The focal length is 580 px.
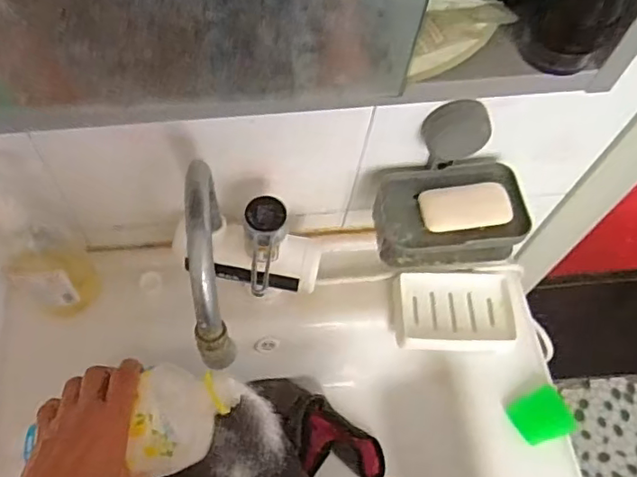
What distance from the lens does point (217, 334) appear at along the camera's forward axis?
416mm

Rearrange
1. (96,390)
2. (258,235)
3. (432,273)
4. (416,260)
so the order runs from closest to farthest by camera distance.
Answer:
(96,390), (258,235), (416,260), (432,273)

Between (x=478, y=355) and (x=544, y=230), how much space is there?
0.223 meters

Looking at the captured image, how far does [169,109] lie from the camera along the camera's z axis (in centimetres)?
29.5

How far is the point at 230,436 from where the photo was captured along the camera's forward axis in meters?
0.684

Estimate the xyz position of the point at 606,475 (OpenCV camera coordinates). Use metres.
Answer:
(0.666, 0.556, 1.393)

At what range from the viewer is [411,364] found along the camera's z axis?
2.222 feet

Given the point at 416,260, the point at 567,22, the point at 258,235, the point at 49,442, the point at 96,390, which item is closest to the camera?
the point at 567,22

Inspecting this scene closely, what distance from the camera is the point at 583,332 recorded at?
1.851 meters

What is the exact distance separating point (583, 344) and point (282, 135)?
5.309ft

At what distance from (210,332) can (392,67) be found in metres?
0.225

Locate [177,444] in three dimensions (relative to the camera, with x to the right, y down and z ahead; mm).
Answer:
(-113, 165, 441)

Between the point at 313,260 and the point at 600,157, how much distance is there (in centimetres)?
31.9

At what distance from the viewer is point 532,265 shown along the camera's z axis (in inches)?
31.91

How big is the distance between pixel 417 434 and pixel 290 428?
5.87 inches

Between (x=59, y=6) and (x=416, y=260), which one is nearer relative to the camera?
(x=59, y=6)

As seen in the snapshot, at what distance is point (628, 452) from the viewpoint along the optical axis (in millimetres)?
1426

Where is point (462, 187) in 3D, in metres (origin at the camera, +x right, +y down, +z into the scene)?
(0.139, -0.049, 0.591)

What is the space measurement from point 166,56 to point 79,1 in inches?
1.72

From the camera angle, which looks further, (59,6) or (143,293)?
(143,293)

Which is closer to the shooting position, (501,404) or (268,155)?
(268,155)

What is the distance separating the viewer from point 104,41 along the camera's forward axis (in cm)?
25.4

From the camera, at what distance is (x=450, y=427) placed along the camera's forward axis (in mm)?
639
